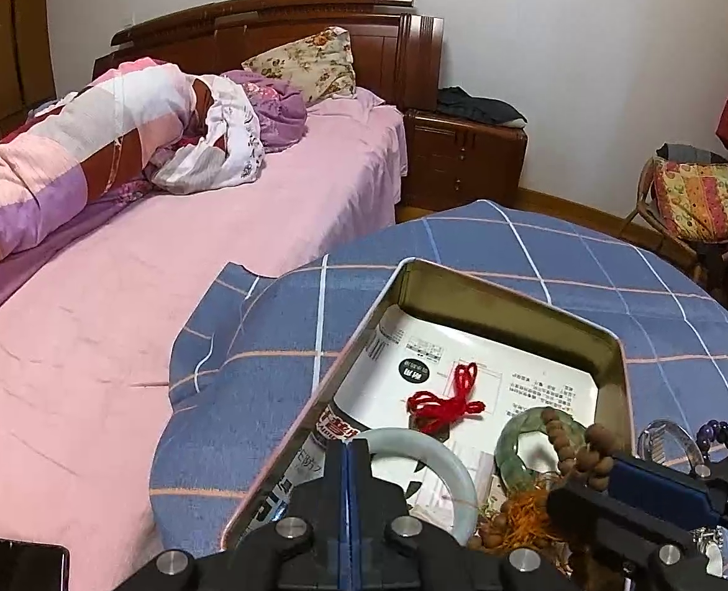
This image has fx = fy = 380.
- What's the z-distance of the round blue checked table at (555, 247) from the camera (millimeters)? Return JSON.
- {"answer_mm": 350}
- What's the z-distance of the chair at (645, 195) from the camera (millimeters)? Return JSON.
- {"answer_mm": 1170}
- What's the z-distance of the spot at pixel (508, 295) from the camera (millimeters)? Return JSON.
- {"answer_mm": 221}
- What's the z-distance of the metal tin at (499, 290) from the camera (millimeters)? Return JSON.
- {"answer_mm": 222}
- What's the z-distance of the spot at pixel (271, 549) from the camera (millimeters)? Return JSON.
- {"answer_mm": 64}
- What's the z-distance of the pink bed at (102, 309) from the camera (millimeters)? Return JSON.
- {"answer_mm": 460}
